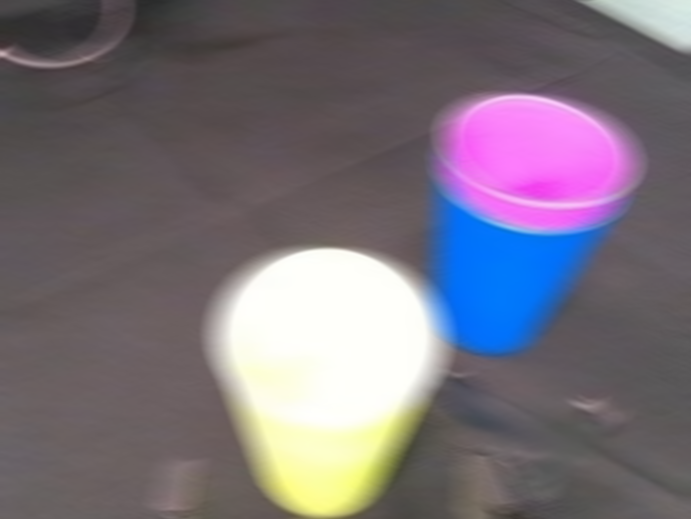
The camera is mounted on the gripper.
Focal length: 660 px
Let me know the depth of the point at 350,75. around 43.6 cm
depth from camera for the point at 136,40 around 45.7 cm
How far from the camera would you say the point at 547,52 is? around 46.8 cm
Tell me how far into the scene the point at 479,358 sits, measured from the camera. around 28.3 cm
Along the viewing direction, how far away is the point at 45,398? around 25.6 cm
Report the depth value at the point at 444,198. around 24.3 cm
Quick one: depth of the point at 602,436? around 26.1 cm
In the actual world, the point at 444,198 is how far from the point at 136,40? around 31.3 cm
